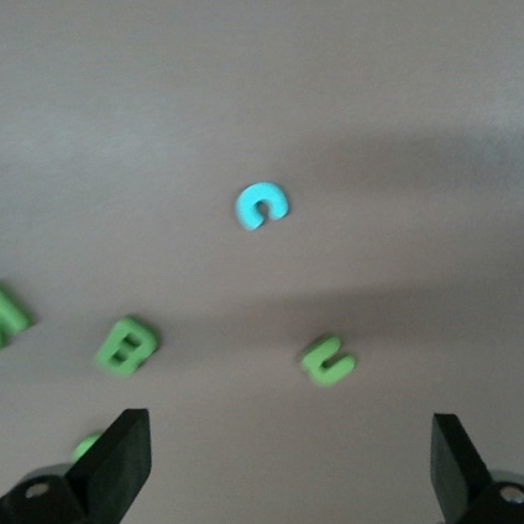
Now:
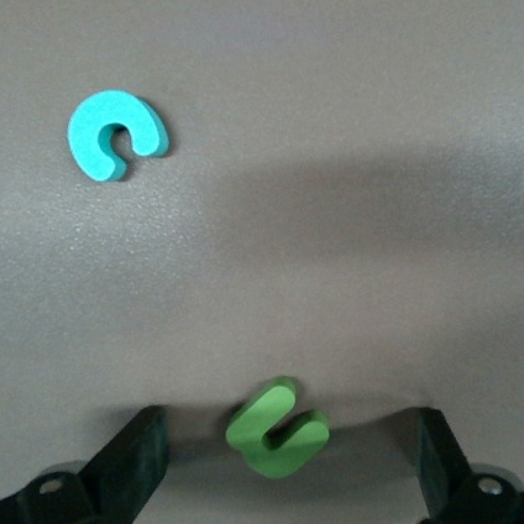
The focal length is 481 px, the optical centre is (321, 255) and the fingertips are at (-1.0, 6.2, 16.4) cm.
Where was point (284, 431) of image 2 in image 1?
[330, 363]
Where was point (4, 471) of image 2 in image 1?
[176, 372]
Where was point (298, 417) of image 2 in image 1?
[337, 356]
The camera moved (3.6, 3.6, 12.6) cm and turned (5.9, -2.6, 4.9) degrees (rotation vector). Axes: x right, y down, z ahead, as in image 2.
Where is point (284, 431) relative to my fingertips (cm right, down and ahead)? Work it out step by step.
In image 1: (330, 363)
Lens distortion: small
Without the rotation = (330, 363) rotated by (-5.9, 2.6, -4.9) degrees = (364, 415)
Disparity in x = 364 - 284 = 80 px
Pixels from centre = 364 - 321 = 43 px
Depth = (focal length × move right - pixels from centre × move ahead) / disparity = (481 × 3.6 - 43 × 12.6) / 80 = (1731.6 - 541.8) / 80 = 1189.8 / 80 = 14.9 cm
Right of the camera = (x - centre x) × depth / focal length = (284 - 321) × 14.9 / 481 = -1.1 cm
Down from the camera = (y - centre y) × depth / focal length = (431 - 255) × 14.9 / 481 = 5.5 cm
Offset = (right, down, depth) - fingertips = (-1.1, 5.5, 14.9) - (-1.0, 6.2, 16.4) = (-0.1, -0.7, -1.5) cm
Would the fingertips close on that exact spot? yes
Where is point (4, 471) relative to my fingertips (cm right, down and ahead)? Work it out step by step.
In image 1: (176, 372)
Lens distortion: small
Without the rotation = (176, 372) rotated by (-5.9, 2.6, -4.9) degrees = (208, 436)
Disparity in x = 208 - 4 = 204 px
Pixels from centre = 208 - 321 = -113 px
Depth = (focal length × move right - pixels from centre × move ahead) / disparity = (481 × 3.6 - (-113) × 12.6) / 204 = (1731.6 - (-1423.8)) / 204 = 3155.4 / 204 = 15.5 cm
Right of the camera ≈ -10.4 cm
Down from the camera ≈ 7.0 cm
Offset = (right, down, depth) - fingertips = (-10.4, 7.0, 15.5) - (-1.0, 6.2, 16.4) = (-9.4, 0.8, -0.9) cm
Would the fingertips close on that exact spot? no
